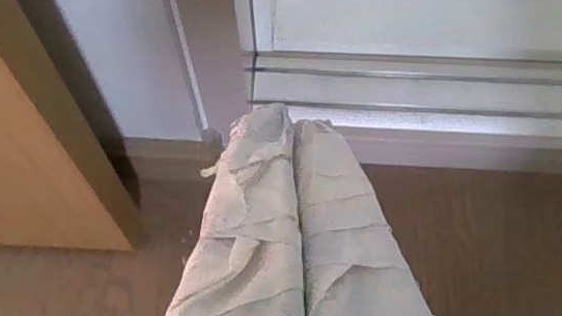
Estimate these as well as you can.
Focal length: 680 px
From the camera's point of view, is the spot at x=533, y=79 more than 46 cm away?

yep

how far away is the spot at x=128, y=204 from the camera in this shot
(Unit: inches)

Approximately 26.6 in.

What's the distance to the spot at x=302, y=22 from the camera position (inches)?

Roughly 30.1 in.

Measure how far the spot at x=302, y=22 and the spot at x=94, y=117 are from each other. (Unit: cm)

26.0 cm or so.

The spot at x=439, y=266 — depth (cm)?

Approximately 72.3 cm.

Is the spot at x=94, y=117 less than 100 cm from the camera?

yep

